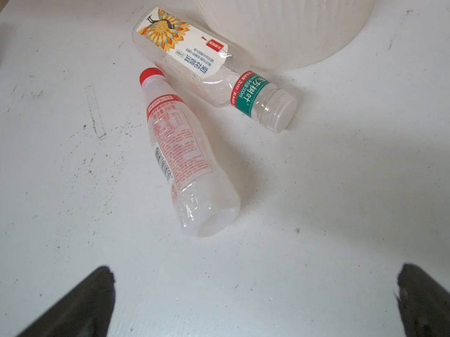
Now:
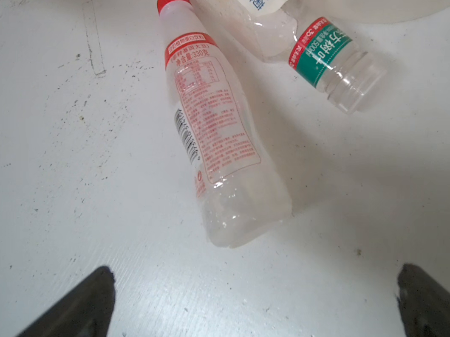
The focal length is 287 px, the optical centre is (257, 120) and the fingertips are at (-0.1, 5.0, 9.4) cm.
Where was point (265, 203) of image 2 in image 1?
[217, 197]
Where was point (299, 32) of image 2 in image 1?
[233, 83]
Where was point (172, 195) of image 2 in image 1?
[159, 215]
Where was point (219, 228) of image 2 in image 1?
[189, 221]
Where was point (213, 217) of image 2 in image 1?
[184, 214]
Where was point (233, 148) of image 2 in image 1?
[193, 165]
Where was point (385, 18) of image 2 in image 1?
[298, 64]
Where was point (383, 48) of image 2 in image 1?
[300, 84]
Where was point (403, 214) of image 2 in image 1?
[326, 197]
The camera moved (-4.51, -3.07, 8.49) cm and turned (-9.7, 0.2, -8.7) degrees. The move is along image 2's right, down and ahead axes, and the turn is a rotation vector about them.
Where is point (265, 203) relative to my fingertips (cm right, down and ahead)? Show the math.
In image 1: (217, 197)
Lens distortion: small
With the camera's turn undone = (217, 197) rotated by (9.7, -0.2, 8.7) degrees = (210, 140)
Parallax in y = 140 − 203 = -63 px
Pixels from centre = 140 − 120 = 20 px
Depth = (focal length × move down − pixels from centre × move ahead) / parallax = (287 × (-3.07) − 20 × 8.49) / (-63) = (-881.09 − 169.8) / (-63) = -1050.89 / (-63) = 16.7 cm
Right of the camera ≈ 0.5 cm
Down from the camera ≈ 4.6 cm
Offset = (right, down, depth) − fingertips = (0.5, 4.6, 16.7) − (-0.1, 5.0, 9.4) = (0.6, -0.4, 7.3) cm
Between the fingers? no
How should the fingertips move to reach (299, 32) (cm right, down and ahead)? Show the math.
In image 1: (233, 83)
Lens distortion: small
With the camera's turn undone = (233, 83) rotated by (9.7, -0.2, 8.7) degrees = (241, 29)
Parallax in x = 241 − 299 = -58 px
Pixels from centre = 241 − 257 = -16 px
Depth = (focal length × move right − pixels from centre × move ahead) / parallax = (287 × (-4.51) − (-16) × 8.49) / (-58) = (-1294.37 − (-135.84)) / (-58) = -1158.53 / (-58) = 20.0 cm
Right of the camera ≈ 2.9 cm
Down from the camera ≈ -5.8 cm
Offset = (right, down, depth) − fingertips = (2.9, -5.8, 20.0) − (-0.1, 5.0, 9.4) = (3.0, -10.8, 10.6) cm
Between the fingers? no
